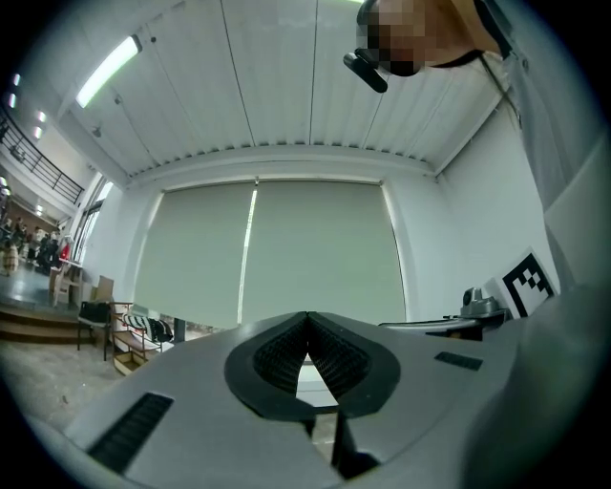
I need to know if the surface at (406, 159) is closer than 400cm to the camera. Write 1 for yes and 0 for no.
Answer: 1
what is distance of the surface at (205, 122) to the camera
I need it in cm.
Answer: Looks like 131.7cm.
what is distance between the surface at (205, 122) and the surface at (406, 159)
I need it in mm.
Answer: About 2982mm.
